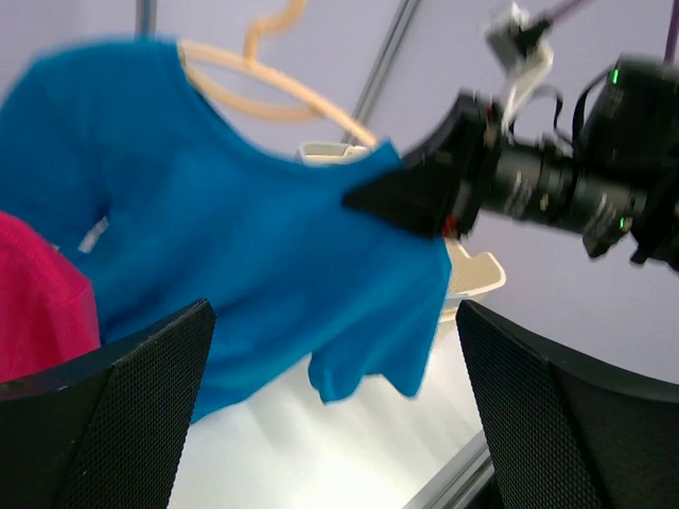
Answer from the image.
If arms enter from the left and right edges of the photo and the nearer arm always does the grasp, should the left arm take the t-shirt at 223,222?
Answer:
yes
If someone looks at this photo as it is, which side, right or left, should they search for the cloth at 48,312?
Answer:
left
